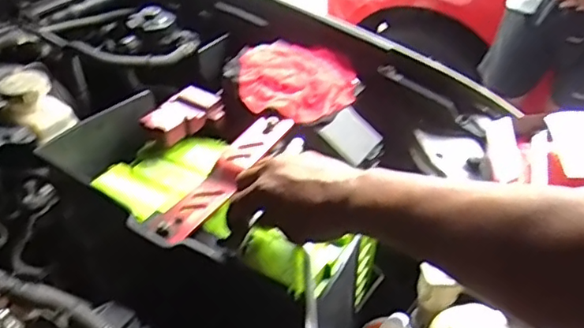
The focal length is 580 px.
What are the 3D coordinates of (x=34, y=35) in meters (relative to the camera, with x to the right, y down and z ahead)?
(-0.365, -0.181, 0.818)

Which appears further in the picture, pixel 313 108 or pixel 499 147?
pixel 313 108

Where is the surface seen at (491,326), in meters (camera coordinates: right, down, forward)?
(0.175, 0.143, 0.507)

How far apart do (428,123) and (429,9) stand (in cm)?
146.1

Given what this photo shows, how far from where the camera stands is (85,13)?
35.75 inches

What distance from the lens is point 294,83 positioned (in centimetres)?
74.2

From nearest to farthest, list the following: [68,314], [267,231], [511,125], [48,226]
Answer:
[68,314] → [267,231] → [511,125] → [48,226]

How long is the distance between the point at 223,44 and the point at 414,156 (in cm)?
33.2

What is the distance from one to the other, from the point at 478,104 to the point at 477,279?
419 mm

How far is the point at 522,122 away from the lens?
2.211 ft

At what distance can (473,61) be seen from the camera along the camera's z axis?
2.274 m

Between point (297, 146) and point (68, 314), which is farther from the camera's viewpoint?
point (297, 146)

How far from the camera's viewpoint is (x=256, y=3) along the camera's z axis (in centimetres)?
87.8

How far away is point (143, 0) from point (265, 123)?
392mm

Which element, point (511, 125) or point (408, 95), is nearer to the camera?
point (511, 125)

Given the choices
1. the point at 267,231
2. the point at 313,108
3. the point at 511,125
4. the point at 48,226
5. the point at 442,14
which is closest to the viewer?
the point at 267,231

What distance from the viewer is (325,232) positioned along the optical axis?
50.8cm

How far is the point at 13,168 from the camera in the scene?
0.789m

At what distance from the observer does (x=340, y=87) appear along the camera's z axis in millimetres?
770

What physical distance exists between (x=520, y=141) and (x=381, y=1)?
1520 mm

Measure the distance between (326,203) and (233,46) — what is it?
0.455 metres

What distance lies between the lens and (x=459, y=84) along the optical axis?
763 mm

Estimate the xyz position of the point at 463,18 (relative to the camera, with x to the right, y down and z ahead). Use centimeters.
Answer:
(61.5, -52.2, 207.3)
